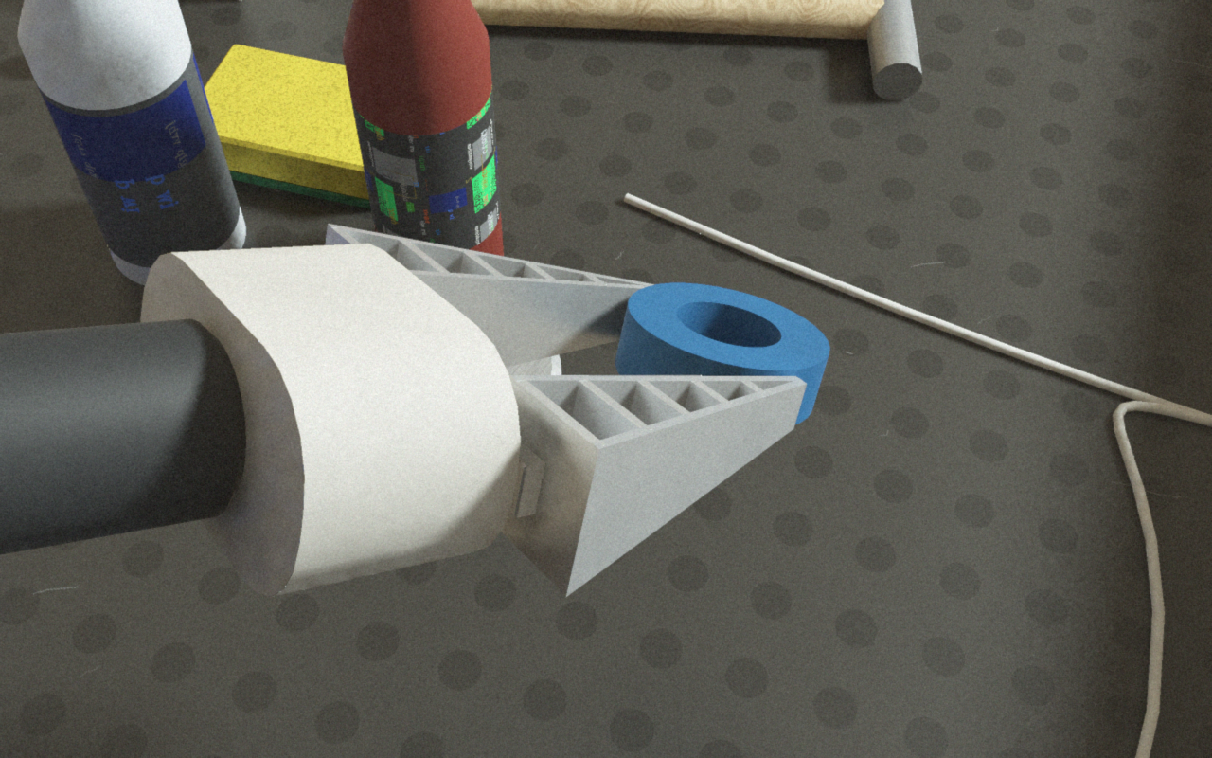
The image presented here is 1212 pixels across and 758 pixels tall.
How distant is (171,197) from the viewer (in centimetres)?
58.3

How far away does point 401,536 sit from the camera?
0.906 ft

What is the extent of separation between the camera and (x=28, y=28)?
52.0 centimetres

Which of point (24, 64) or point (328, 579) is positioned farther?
point (24, 64)

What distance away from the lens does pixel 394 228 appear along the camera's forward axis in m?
0.581

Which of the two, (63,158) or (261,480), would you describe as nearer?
(261,480)

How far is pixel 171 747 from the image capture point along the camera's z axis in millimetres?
493

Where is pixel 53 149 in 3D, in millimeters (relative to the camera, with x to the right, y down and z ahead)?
(-294, -122, 683)

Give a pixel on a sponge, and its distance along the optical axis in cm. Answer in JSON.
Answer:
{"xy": [288, 124], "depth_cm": 65.5}

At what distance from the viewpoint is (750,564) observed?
0.544 m

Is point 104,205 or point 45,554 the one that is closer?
point 45,554

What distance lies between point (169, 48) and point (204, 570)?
21.8cm

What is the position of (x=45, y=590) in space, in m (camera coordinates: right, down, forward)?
(-0.231, 0.087, 0.531)

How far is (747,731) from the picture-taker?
500 mm

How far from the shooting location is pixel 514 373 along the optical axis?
0.557 m

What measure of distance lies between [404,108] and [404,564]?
0.277 m

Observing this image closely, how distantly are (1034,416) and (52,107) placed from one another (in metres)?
0.454

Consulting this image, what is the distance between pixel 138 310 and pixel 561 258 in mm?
206
